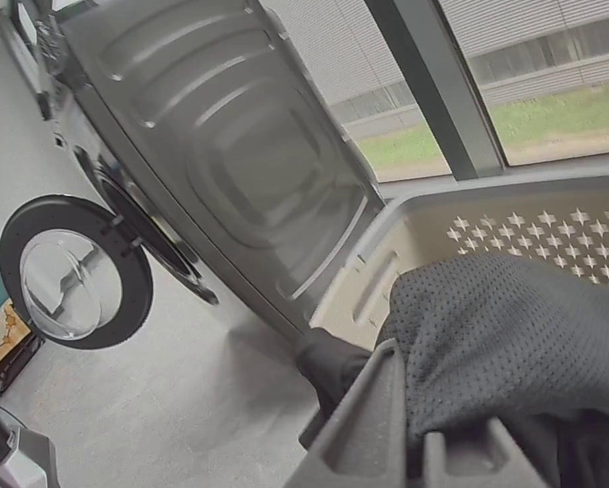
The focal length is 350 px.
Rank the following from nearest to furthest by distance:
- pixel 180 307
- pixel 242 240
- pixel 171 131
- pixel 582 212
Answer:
1. pixel 582 212
2. pixel 171 131
3. pixel 242 240
4. pixel 180 307

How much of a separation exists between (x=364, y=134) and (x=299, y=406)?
787mm

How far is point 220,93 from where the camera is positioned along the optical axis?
21.91 inches

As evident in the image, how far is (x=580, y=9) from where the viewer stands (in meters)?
0.415

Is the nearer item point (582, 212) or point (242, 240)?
point (582, 212)

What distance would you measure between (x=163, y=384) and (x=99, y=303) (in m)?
0.415

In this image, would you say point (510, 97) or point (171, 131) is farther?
point (510, 97)

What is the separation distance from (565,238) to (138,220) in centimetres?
93.4

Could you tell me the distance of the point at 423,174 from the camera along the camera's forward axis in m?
1.033

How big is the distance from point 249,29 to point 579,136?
770 mm

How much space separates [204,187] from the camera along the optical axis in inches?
21.80

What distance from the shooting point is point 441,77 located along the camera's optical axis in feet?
2.054

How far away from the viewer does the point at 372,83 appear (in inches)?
34.38

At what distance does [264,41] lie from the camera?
0.592 metres

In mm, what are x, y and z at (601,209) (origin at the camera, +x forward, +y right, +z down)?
(283, 312, -21)

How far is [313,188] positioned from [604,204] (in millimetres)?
505

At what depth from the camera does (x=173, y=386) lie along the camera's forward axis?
1173mm

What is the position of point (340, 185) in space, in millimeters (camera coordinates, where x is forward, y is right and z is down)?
(720, 72, -120)

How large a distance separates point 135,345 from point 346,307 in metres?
1.479

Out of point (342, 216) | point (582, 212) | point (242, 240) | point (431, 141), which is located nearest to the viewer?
point (582, 212)

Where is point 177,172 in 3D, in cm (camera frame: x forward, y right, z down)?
(52.8, -19.5, -10.1)

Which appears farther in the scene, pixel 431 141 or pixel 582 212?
pixel 431 141

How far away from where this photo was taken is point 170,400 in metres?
1.123
